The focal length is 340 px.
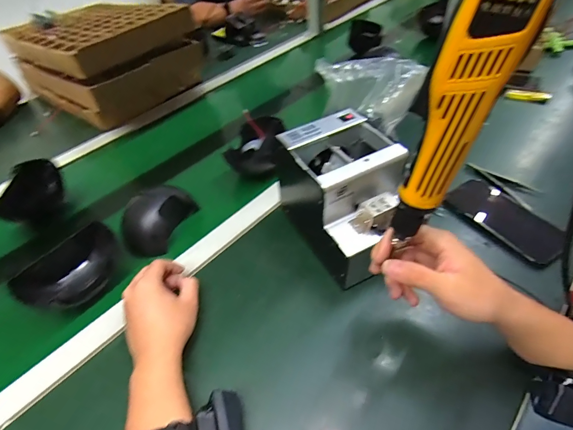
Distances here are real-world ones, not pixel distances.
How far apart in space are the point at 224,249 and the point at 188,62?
0.580 metres

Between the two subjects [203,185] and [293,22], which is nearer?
[203,185]

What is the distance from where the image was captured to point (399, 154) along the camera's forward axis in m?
0.417

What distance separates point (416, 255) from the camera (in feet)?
1.188

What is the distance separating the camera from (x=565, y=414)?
30.3cm

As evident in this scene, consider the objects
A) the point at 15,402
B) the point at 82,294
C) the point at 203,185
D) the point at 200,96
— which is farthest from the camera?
the point at 200,96

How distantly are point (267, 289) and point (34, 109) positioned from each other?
1.002 metres

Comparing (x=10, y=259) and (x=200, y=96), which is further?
(x=200, y=96)

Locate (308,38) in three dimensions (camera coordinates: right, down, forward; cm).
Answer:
(7.5, -60.0, 115.5)

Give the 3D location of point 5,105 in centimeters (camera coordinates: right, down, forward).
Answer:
(-74.9, -29.1, 89.6)

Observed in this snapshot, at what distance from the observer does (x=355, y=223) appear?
433 millimetres

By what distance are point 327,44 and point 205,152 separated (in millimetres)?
635

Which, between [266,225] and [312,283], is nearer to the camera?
[312,283]

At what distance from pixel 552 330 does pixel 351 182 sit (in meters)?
0.236

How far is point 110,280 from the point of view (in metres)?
0.479

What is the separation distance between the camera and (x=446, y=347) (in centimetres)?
42.5

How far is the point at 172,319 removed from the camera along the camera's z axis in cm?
38.6

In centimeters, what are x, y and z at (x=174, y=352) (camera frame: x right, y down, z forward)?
(-12.2, 14.9, 36.7)

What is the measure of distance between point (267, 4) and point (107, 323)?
3.811 ft

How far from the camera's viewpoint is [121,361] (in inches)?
15.88

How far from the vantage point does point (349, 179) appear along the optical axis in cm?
39.6

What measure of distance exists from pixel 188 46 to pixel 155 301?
26.43 inches

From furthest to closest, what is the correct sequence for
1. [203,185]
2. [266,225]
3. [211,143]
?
[211,143] → [203,185] → [266,225]
